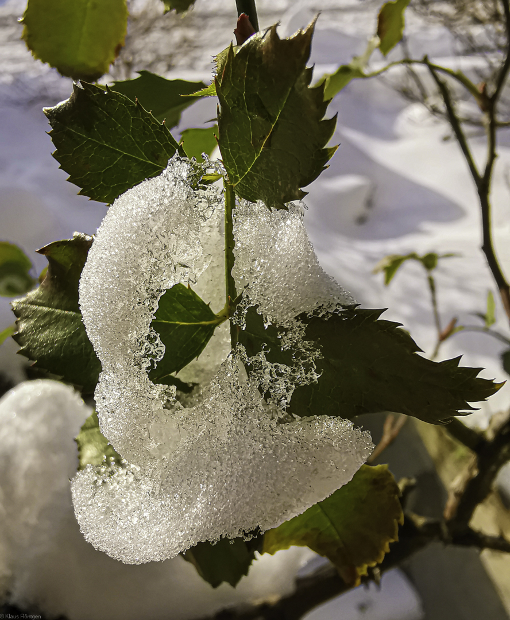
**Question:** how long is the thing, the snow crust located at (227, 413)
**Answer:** 77 millimetres

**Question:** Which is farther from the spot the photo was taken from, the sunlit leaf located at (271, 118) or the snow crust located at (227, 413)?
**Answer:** The snow crust

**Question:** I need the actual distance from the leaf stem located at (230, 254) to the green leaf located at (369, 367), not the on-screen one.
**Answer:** 35 millimetres

